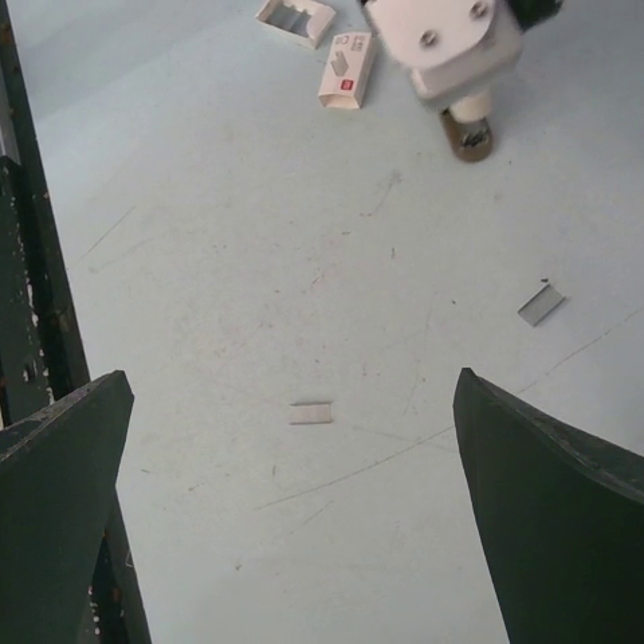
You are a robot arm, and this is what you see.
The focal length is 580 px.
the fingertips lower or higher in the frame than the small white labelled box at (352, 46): lower
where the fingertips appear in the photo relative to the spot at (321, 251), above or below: below
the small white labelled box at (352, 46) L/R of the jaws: right
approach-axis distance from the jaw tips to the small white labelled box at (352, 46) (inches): 14
